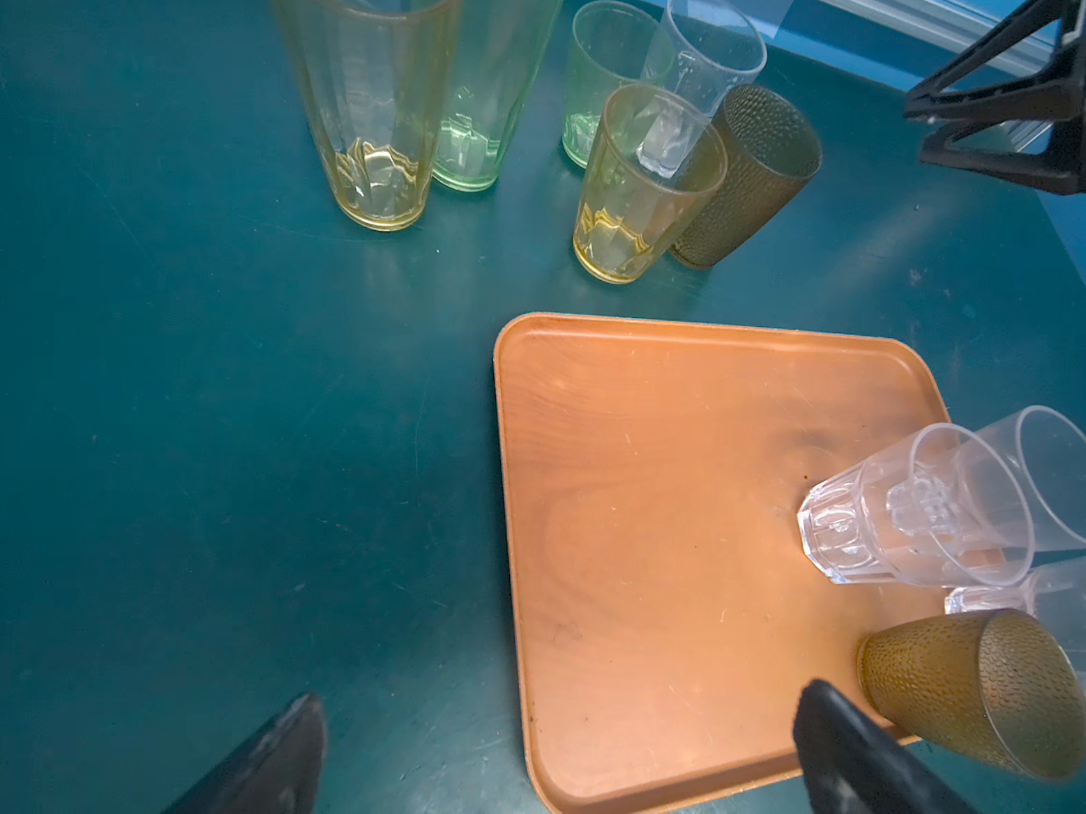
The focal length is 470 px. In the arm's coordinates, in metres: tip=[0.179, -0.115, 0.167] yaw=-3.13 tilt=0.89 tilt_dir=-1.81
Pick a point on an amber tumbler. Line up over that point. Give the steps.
Amber tumbler: pixel (974, 681)
Spot straight below the gripper: (460, 671)
Gap right in the picture ≈ 0.238 m
Gap up in the picture ≈ -0.005 m
Picture right, in the arm's axes = (cos(yaw), sin(yaw)) = (cos(-3.13), sin(-3.13)) = (-1.000, -0.012)
Picture up, in the arm's axes = (-sin(yaw), cos(yaw)) = (0.012, -1.000)
Move = gap right × picture right + gap up × picture up = 0.238 × (-1.000, -0.012) + (-0.005) × (0.012, -1.000) = (-0.238, 0.002) m
New position = tip + move = (0.179, -0.115) + (-0.238, 0.002) = (-0.059, -0.113) m
Length of the move = √((-0.238)² + 0.002²) = 0.238 m
Lined up already (within 0.02 m)? 0.238 ≥ 0.02, so no
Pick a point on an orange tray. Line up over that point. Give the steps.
Orange tray: pixel (676, 432)
Spot straight below the gripper: (460, 671)
Gap right in the picture ≈ 0.134 m
Gap up in the picture ≈ 0.133 m
Picture right, in the arm's axes = (cos(yaw), sin(yaw)) = (cos(-3.13), sin(-3.13)) = (-1.000, -0.012)
Picture up, in the arm's axes = (-sin(yaw), cos(yaw)) = (0.012, -1.000)
Move = gap right × picture right + gap up × picture up = 0.134 × (-1.000, -0.012) + 0.133 × (0.012, -1.000) = (-0.132, -0.135) m
New position = tip + move = (0.179, -0.115) + (-0.132, -0.135) = (0.047, -0.250) m
Length of the move = √((-0.132)² + (-0.135)²) = 0.189 m
Lined up already (within 0.02 m)? 0.189 ≥ 0.02, so no
